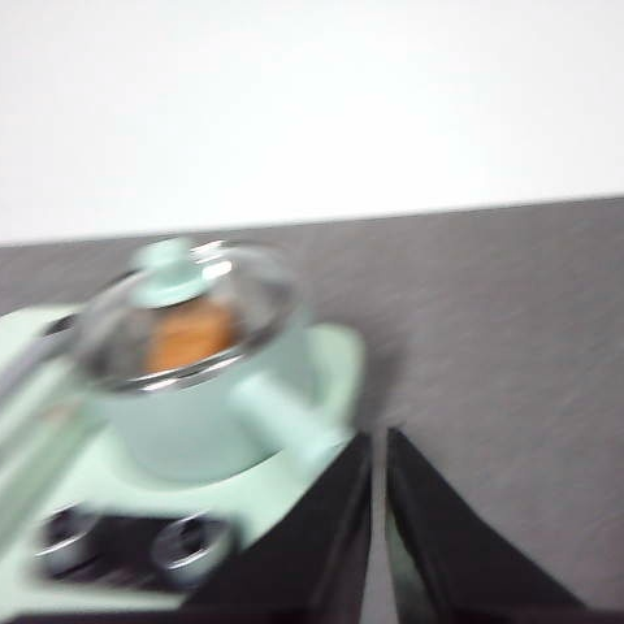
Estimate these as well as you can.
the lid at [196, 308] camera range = 38.5 cm
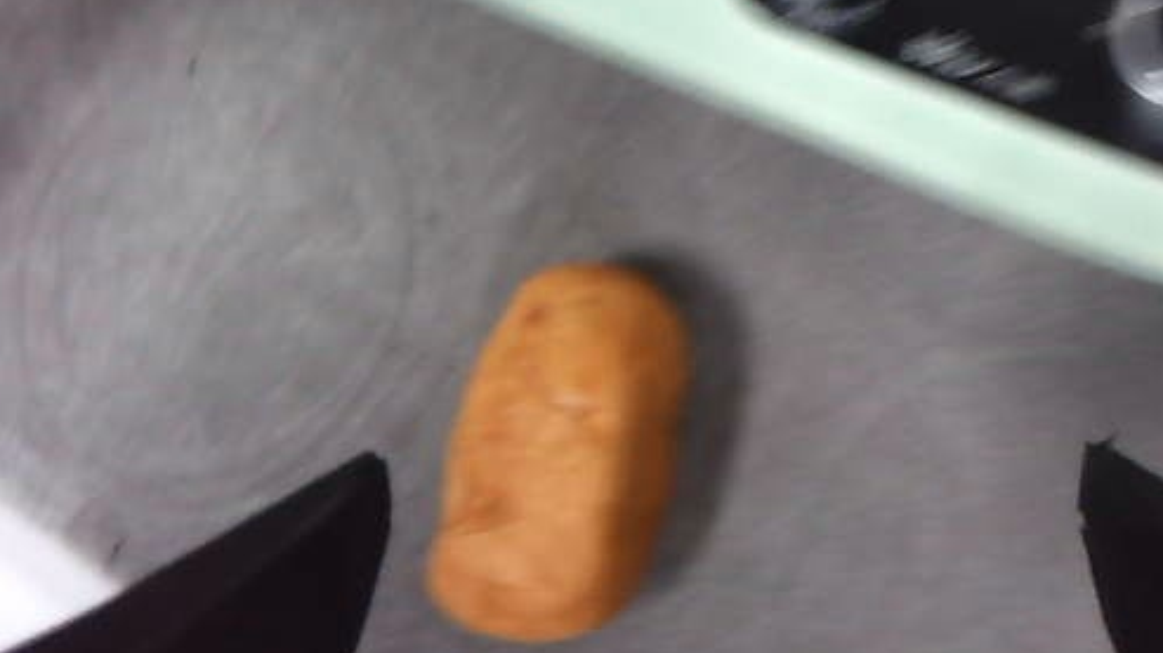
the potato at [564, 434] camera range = 24.8 cm
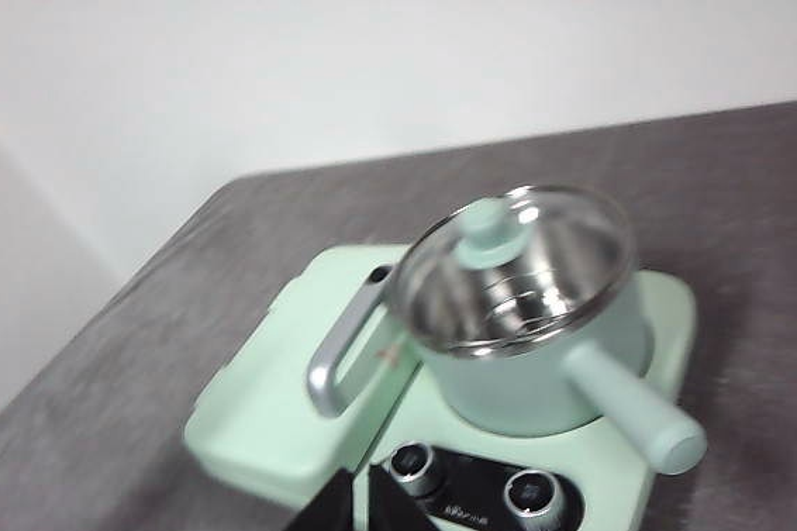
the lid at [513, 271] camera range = 40.5 cm
